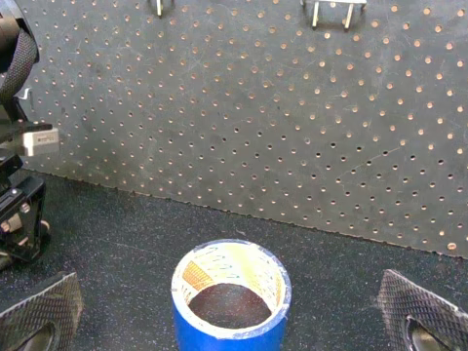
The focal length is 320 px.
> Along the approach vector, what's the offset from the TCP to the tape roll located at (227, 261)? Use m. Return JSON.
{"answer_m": 0.142}
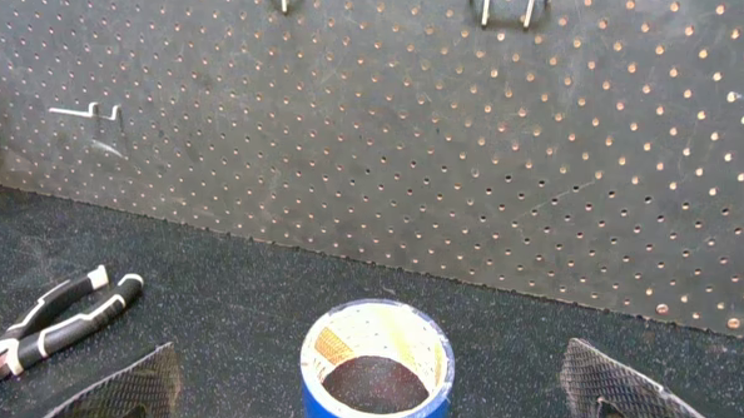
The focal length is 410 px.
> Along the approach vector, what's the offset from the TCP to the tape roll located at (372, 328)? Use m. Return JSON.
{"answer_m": 0.142}
